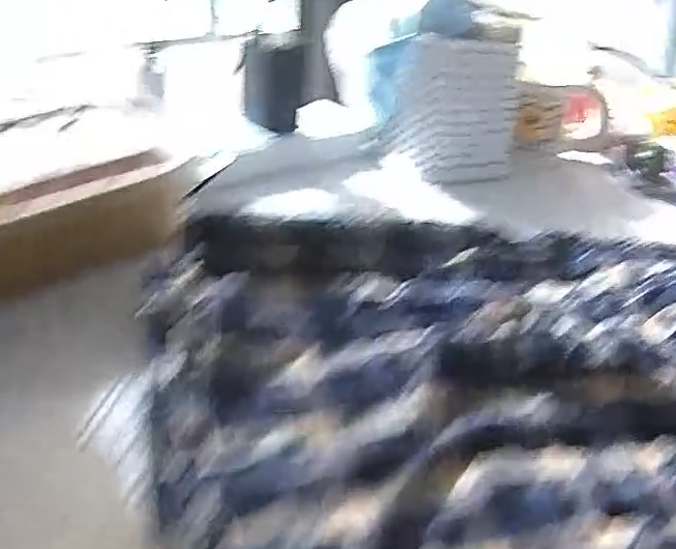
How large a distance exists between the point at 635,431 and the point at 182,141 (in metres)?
0.27

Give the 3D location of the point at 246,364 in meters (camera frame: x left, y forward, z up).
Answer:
(0.036, 0.246, -0.035)

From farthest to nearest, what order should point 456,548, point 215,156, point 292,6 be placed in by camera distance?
point 292,6 → point 215,156 → point 456,548

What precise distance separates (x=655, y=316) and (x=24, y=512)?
296 mm

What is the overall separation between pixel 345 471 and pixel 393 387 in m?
0.05

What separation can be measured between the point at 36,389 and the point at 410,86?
12.55 inches

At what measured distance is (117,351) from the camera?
266 millimetres

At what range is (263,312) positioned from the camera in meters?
0.27

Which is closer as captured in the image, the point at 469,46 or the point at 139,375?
the point at 139,375

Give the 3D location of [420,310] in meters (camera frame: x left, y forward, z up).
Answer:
(-0.037, 0.282, -0.015)

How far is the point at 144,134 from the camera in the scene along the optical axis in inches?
13.29

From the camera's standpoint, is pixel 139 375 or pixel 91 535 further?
pixel 139 375

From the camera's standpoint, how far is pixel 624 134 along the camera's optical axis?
0.55 m

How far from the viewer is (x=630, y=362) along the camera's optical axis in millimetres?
263

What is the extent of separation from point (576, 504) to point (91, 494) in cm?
17.0

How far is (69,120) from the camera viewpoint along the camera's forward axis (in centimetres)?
34.0

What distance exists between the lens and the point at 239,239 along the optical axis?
29.4 cm

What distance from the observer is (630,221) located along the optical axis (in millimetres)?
457

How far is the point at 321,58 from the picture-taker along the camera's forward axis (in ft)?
1.77

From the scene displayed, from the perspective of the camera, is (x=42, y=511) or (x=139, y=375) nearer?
(x=42, y=511)

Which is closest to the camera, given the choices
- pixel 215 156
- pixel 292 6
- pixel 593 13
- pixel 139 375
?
pixel 139 375

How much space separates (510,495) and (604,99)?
45.1cm

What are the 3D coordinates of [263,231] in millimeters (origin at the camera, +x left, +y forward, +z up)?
(34, 297, 20)
